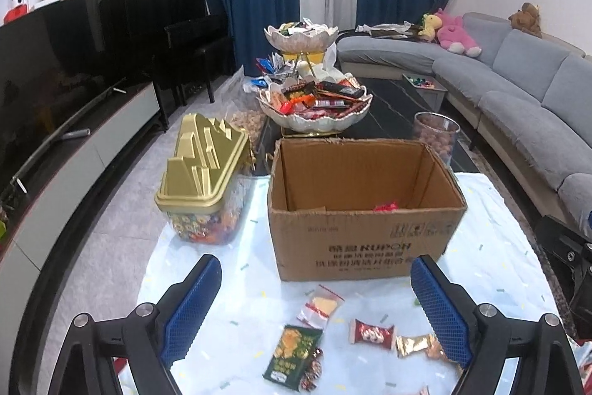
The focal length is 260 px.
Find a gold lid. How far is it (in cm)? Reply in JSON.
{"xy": [204, 162], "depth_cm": 36.8}
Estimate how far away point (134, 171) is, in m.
1.254
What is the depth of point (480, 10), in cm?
187.2
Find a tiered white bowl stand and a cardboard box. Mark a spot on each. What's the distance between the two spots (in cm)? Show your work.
Tiered white bowl stand: pixel (313, 112), depth ~ 55.7 cm
Cardboard box: pixel (367, 212), depth ~ 26.0 cm
Gap across the image ~ 20.1 cm
Depth gap = 55.7 - 26.0 = 29.7 cm
Total distance = sqrt(gap across the image**2 + depth gap**2) = sqrt(20.1**2 + 29.7**2) = 35.9 cm
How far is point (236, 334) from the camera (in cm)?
29.4
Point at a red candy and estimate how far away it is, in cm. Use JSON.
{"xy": [371, 332], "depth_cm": 28.4}
